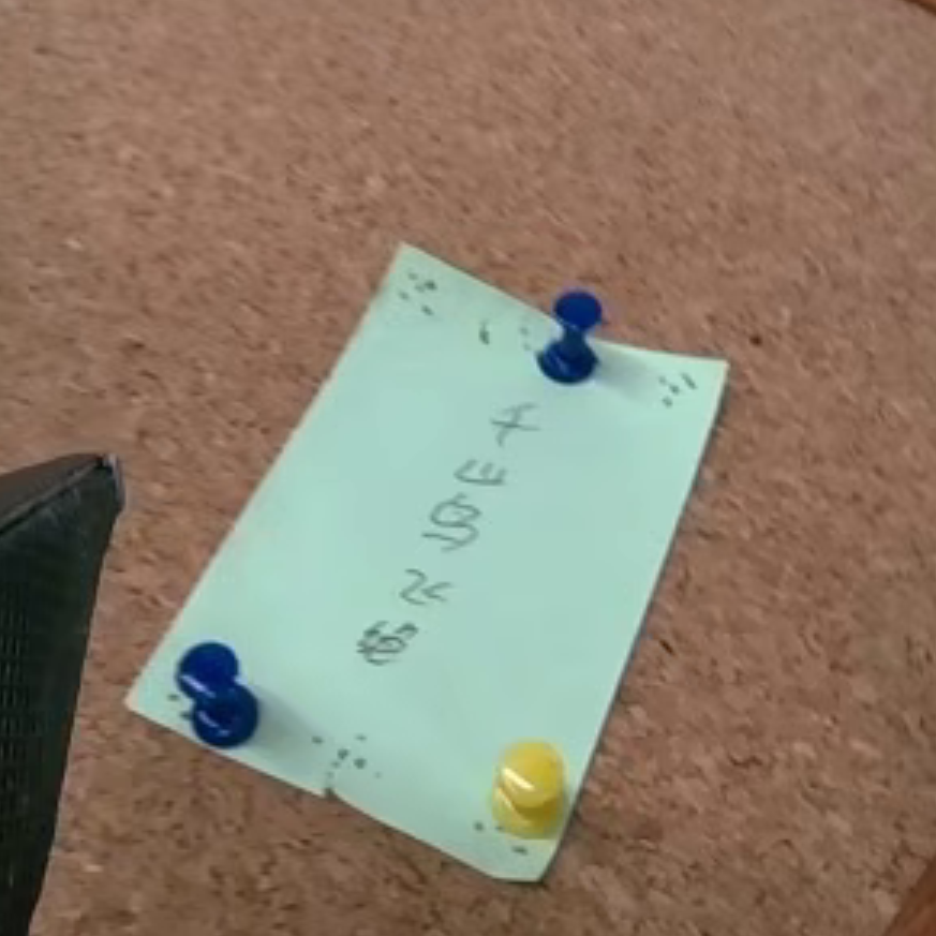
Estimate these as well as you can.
Question: Estimate how far from the lens the pale green note is.
Answer: 0.157 m.

Question: How wide should I open the fingers to get around the pale green note?
Answer: 0.051 m.

